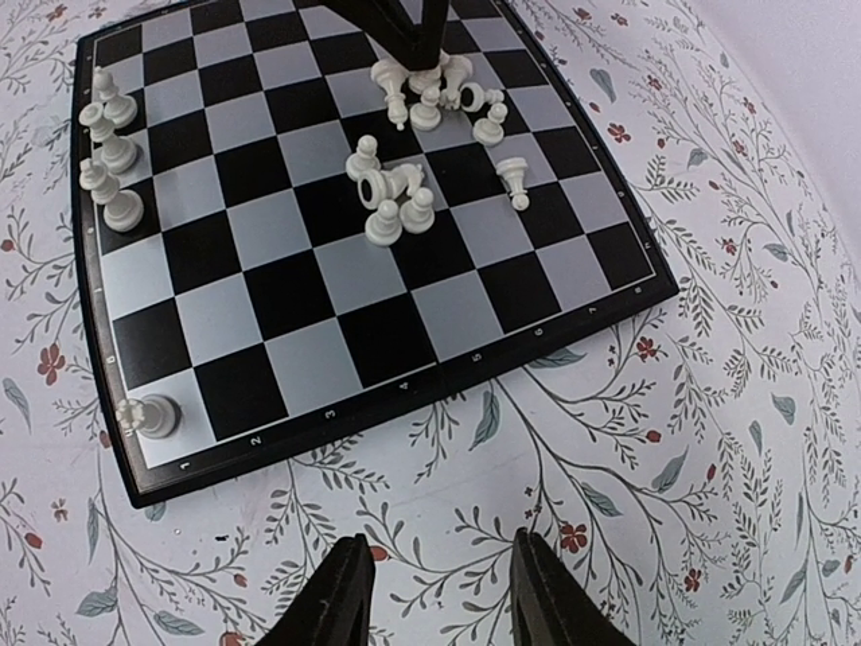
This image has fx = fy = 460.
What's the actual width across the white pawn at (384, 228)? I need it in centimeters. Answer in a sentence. The white pawn at (384, 228) is roughly 1.5 cm across.
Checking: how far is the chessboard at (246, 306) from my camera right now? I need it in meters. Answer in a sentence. The z-distance from the camera to the chessboard at (246, 306) is 0.177 m.
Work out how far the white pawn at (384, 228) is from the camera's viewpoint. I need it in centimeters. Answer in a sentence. The range from the camera to the white pawn at (384, 228) is 18.8 cm.
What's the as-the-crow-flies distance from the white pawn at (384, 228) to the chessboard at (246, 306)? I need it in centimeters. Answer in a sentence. The Euclidean distance from the white pawn at (384, 228) to the chessboard at (246, 306) measures 6.5 cm.
